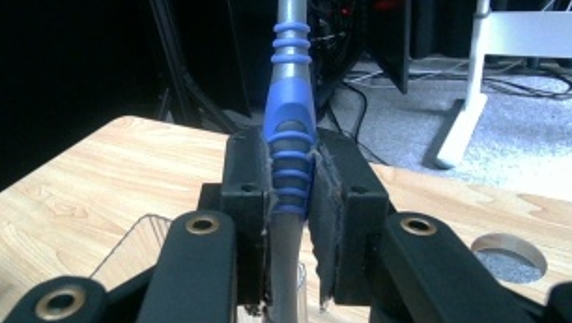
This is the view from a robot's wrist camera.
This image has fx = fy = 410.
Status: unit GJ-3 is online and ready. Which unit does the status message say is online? The unit that is online is GJ-3.
Please report the distance between the lens and the ribbed blue handle @ (292, 140). Measure in millimetres. No need to be exact. 97
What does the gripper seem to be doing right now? It seems to be holding a slim handled item upright above a table.
i need the depth for the spot at (473, 86)
Measure in millimetres. No need to be exact. 1572
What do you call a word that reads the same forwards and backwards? A palindrome.
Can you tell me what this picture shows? A black two-jawed gripper grasps a blue and grey ribbed handle over a light wooden table, with cables and a white stand on a grey floor behind it.
